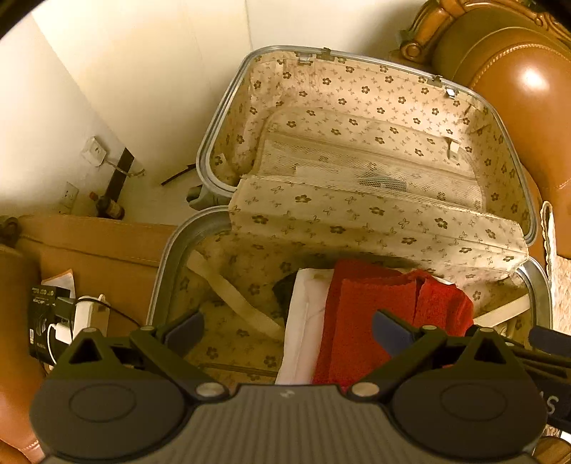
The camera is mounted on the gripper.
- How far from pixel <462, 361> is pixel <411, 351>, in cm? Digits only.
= 1.8
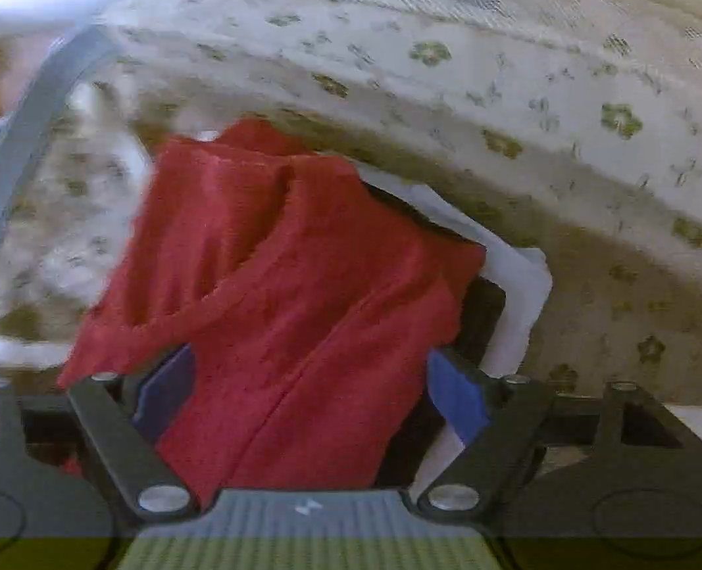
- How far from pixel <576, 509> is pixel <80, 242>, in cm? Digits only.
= 39.8
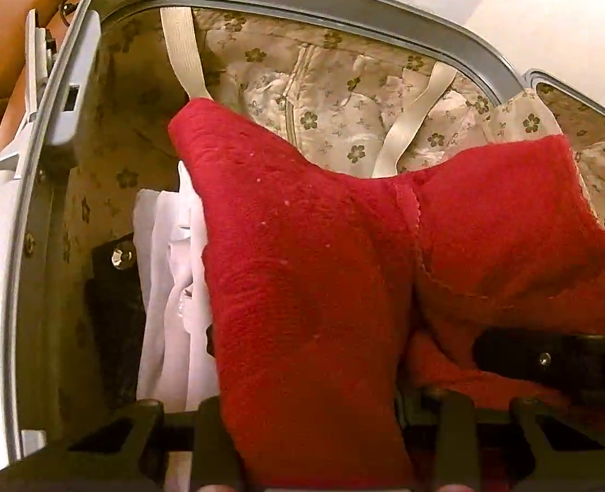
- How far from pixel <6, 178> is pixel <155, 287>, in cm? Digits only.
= 9.1
